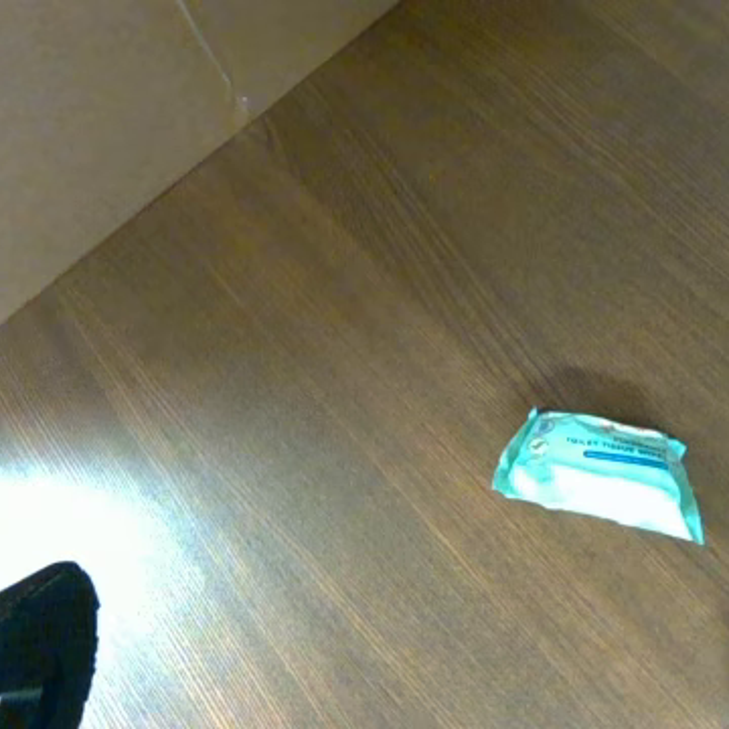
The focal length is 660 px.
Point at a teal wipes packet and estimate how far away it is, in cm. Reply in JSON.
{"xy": [594, 466], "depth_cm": 38.8}
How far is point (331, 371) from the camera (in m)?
0.475
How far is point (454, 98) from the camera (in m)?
0.532
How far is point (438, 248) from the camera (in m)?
0.495
